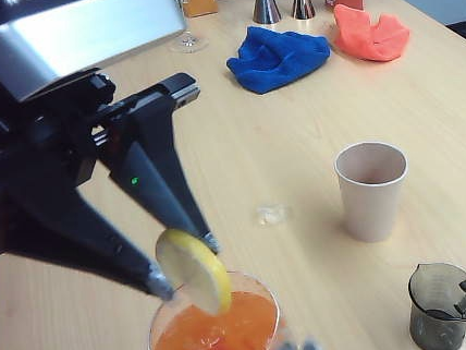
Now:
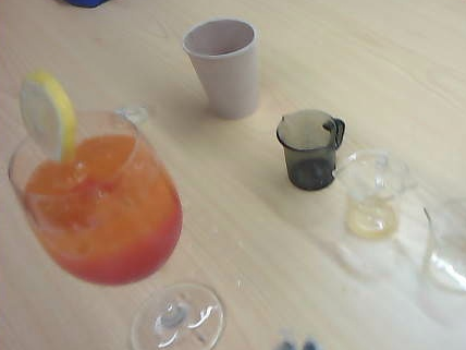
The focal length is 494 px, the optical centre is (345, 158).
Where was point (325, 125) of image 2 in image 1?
[461, 285]
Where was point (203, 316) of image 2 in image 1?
out of view
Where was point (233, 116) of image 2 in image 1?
[365, 238]
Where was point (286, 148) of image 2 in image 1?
[416, 306]
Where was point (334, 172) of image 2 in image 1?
[462, 341]
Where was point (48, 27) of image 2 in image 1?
[219, 107]
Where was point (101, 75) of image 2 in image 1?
[253, 165]
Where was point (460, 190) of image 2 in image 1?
out of view
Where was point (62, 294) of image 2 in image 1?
out of view
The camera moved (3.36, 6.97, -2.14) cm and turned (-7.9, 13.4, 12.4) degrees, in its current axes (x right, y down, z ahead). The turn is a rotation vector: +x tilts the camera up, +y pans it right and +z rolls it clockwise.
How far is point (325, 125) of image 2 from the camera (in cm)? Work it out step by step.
Same point in image 1: (461, 285)
Lens distortion: small
Corrected for the turn = (461, 285) rotated by (7.9, -13.4, -12.4) degrees = (359, 198)
Shift in y = 198 − 125 = 73 px
Pixels from centre = 198 − 158 = 40 px
Depth = (focal length × move down − pixels from centre × move ahead) / shift = (494 × 6.97 − 40 × (-2.14)) / 73 = (3443.18 − (-85.6)) / 73 = 3528.78 / 73 = 48.3 cm
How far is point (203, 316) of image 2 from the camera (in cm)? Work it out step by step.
Same point in image 1: out of view, so can't triangulate
Depth by eye ≈ 40.4 cm
